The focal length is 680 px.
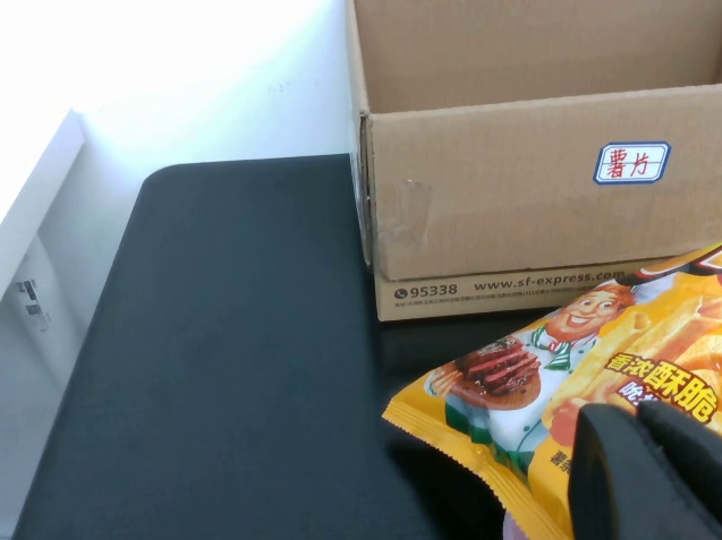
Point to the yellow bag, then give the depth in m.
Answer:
(541, 374), 0.308 m

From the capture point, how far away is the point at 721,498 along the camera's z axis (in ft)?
0.278

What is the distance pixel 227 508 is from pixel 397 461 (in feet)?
0.296

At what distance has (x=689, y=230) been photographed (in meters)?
0.417

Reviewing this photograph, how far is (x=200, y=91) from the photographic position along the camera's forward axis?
0.592m

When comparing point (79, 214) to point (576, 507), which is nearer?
point (576, 507)

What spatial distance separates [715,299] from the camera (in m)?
0.300

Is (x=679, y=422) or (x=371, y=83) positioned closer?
(x=679, y=422)

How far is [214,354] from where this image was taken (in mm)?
434

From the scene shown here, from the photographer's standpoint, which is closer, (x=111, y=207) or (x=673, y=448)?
(x=673, y=448)

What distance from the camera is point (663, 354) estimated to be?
0.937ft

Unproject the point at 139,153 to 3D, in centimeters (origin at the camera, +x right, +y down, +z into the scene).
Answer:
(-20.2, -10.7, 62.8)

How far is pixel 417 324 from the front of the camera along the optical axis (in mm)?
450

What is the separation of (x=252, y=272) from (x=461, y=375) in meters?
0.219

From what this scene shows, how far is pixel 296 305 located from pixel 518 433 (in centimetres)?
21.9

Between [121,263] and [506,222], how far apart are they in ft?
0.955

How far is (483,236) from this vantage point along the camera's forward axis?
410 mm

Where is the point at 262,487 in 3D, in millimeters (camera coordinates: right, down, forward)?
(-51, 113, 353)
